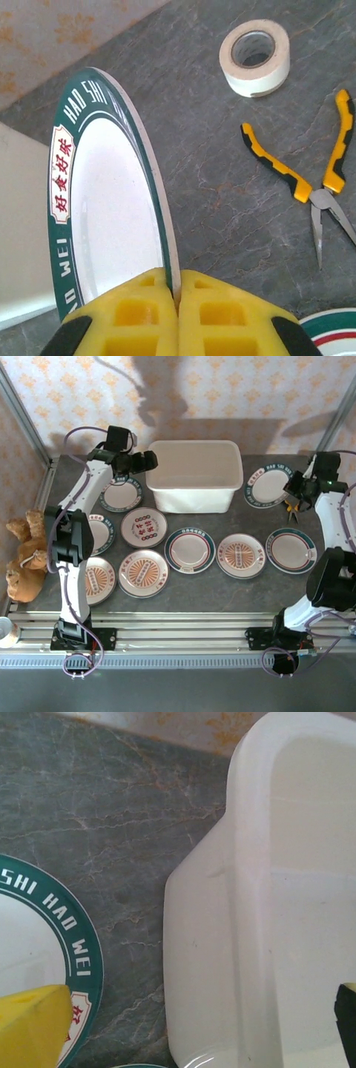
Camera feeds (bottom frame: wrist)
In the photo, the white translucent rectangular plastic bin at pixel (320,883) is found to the right of the gripper.
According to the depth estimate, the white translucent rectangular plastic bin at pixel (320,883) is 34.2 centimetres from the camera.
